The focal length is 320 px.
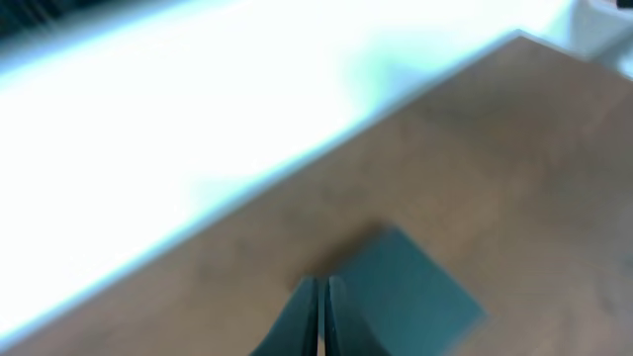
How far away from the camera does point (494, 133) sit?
745 mm

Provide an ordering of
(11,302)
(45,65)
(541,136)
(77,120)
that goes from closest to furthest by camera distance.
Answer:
1. (45,65)
2. (77,120)
3. (11,302)
4. (541,136)

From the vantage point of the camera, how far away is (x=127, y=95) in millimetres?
470

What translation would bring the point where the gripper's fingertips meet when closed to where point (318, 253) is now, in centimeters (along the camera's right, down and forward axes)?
(0.1, 11.0, 51.9)

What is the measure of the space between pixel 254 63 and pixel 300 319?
21.48 inches

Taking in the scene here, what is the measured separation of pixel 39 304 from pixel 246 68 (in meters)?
0.57

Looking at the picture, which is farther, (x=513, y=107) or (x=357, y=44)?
(x=513, y=107)

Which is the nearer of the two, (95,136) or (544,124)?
(95,136)

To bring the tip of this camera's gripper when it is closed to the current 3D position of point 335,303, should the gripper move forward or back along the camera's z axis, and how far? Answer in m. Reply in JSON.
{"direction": "back", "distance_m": 0.019}

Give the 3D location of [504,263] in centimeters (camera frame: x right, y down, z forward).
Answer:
(32.9, 15.0, 56.5)

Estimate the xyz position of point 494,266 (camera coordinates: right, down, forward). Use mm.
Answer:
(309, 155, 563)

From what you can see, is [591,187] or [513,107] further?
[513,107]

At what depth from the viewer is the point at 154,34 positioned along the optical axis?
0.45m

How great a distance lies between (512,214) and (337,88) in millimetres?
433

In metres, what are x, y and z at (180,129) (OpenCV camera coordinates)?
(-0.236, -0.085, 0.546)

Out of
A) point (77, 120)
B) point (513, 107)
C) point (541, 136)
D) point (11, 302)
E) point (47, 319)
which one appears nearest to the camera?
point (77, 120)

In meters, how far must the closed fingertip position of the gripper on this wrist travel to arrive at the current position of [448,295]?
0.44

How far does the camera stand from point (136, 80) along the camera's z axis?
1.529 feet

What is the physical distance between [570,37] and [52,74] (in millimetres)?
1396

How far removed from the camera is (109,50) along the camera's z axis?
0.43m

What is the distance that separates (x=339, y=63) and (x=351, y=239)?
0.35 metres

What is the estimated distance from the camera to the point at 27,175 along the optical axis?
1.498 ft

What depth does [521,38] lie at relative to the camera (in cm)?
95.1

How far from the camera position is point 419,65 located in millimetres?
805

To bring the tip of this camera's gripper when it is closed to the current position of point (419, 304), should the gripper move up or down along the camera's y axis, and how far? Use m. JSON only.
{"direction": "down", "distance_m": 0.148}

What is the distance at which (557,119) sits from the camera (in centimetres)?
74.8

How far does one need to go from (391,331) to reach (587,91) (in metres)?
0.79
